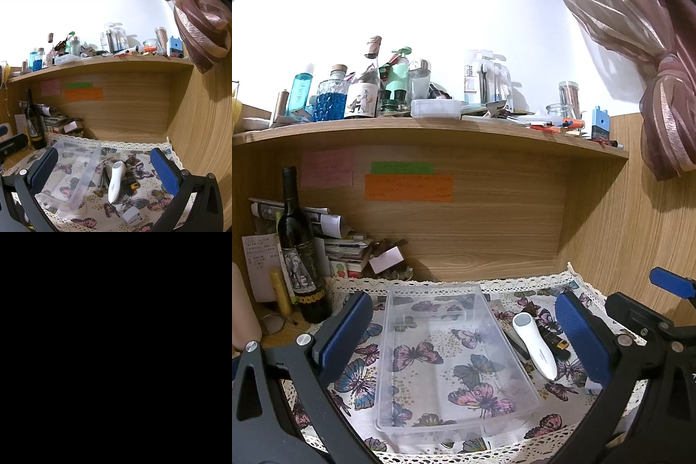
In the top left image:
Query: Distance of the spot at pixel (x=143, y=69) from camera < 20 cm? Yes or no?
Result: No.
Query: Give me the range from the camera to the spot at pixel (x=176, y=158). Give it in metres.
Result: 0.324 m.
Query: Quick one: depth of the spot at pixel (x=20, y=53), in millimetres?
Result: 510 mm.
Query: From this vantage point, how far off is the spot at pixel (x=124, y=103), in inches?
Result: 20.1 in.
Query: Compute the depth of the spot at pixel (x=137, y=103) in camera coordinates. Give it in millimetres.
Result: 501 mm.
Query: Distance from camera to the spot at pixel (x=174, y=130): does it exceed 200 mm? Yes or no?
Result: Yes.
